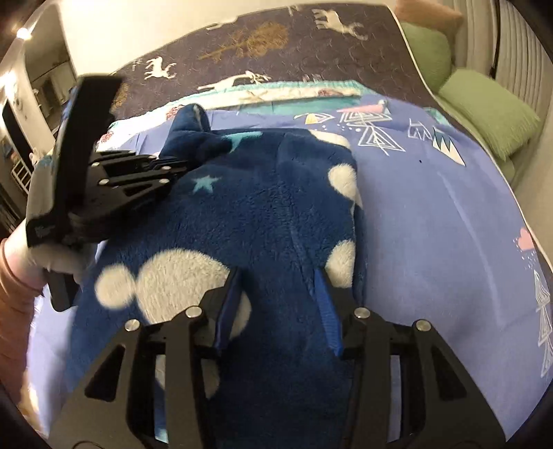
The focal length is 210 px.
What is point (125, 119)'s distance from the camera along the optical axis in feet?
2.680

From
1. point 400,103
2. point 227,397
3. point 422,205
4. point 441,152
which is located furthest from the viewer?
point 400,103

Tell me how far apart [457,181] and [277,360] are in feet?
1.123

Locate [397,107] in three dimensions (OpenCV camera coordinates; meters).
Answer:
(0.256, -0.240, 0.357)

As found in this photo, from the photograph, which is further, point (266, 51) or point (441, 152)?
point (266, 51)

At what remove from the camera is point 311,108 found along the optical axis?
21.51 inches

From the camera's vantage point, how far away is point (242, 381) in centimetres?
7.6

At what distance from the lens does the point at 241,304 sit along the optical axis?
0.324 ft

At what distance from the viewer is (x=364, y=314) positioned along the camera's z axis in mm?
73

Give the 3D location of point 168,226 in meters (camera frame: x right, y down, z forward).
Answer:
(-0.068, 0.004, 0.120)

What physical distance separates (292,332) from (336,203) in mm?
79

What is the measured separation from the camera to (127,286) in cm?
9.9

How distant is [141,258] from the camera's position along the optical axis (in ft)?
0.354

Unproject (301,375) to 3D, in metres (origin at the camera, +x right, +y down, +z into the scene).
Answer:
(0.011, 0.071, 0.078)

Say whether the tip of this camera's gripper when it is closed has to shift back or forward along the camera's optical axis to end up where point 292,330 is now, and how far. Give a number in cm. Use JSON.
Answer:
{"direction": "back", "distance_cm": 3.7}

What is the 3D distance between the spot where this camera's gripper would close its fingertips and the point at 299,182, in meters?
0.063

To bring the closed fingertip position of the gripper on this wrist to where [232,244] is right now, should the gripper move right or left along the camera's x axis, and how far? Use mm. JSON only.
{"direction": "left", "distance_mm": 26}

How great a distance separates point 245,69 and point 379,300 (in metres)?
0.916

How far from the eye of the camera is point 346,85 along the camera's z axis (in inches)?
24.03

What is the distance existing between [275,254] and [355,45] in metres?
0.993

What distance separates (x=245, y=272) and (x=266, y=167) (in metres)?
0.081

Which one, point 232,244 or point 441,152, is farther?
point 441,152

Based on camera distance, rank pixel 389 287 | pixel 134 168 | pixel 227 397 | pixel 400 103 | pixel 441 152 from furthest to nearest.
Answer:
pixel 400 103 → pixel 441 152 → pixel 134 168 → pixel 389 287 → pixel 227 397

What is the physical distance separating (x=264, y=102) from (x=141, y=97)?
0.775 metres

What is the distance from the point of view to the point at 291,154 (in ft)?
0.523

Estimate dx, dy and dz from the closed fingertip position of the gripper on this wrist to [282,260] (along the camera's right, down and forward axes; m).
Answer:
(0.001, -0.015, -0.018)
